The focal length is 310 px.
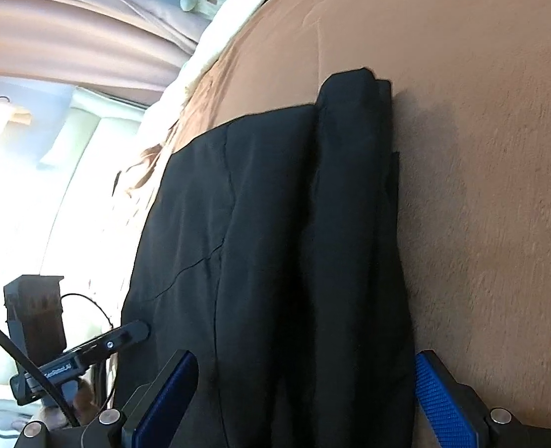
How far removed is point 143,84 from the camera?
1491mm

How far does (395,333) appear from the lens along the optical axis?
100 mm

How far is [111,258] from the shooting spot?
920mm

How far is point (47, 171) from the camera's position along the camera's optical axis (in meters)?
1.26

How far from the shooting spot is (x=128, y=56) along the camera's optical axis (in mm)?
1328

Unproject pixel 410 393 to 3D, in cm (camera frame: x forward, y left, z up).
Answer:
(9.0, -4.7, -5.8)

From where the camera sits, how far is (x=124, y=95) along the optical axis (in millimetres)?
1554

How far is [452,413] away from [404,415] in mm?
30

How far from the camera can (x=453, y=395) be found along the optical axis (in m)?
0.07

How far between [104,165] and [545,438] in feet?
5.84

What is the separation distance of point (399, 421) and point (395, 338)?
3.1cm

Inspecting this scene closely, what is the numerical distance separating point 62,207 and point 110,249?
618 mm

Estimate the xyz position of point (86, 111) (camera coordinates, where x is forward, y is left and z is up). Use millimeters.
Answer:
(1502, 1111, 695)

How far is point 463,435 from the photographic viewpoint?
5.3 cm

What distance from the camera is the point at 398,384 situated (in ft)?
0.30

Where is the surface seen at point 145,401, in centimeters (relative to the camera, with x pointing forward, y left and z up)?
(7.4, 4.0, -4.9)
